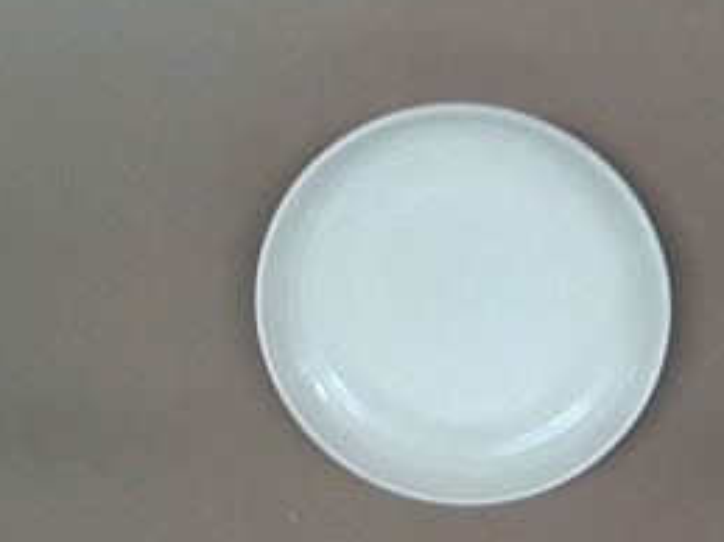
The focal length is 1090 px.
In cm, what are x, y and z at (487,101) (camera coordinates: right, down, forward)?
(6.1, -8.0, 51.5)

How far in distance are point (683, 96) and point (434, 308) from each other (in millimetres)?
158

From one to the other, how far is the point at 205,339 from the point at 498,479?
0.166m

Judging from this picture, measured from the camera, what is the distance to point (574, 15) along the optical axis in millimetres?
497

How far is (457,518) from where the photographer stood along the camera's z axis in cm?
57.0

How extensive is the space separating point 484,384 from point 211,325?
14.3cm

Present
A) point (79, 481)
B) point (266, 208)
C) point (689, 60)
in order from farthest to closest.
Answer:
point (79, 481) > point (266, 208) > point (689, 60)

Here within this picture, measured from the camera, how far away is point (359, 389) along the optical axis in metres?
0.553

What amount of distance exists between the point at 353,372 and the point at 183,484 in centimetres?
11.9

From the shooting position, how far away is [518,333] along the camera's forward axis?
1.749ft

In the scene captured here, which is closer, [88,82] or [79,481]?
[88,82]

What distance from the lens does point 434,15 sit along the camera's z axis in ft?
1.674

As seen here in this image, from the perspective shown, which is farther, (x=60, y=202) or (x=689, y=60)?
(x=60, y=202)

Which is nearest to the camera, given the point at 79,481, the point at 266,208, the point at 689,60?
the point at 689,60

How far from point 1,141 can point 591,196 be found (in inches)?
11.41

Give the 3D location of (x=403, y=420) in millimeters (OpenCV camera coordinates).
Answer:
(22, 77, 553)

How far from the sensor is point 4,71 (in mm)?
557

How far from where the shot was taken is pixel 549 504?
1.830 feet

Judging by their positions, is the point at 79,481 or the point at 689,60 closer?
the point at 689,60

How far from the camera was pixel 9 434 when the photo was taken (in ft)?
1.989

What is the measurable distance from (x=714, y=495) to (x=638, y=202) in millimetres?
167

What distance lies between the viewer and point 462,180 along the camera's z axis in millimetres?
520

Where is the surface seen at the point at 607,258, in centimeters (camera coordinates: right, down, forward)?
(11.9, -0.6, 51.3)
